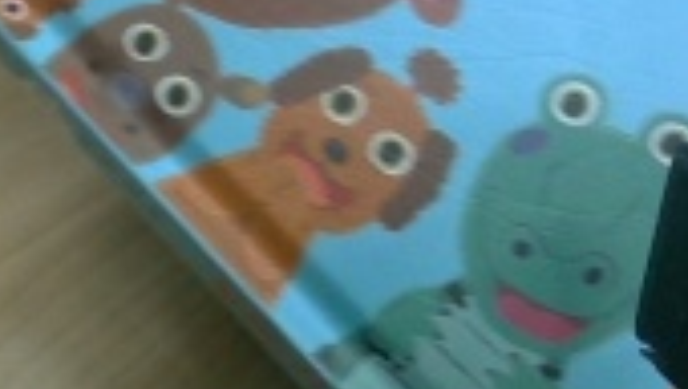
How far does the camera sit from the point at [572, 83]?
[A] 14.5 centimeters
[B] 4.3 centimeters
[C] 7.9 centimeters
A
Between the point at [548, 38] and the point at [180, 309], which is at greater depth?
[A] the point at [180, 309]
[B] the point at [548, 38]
A
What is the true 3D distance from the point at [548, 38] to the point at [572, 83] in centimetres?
0.8 centimeters
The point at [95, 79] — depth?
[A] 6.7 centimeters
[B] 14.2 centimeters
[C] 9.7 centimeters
B
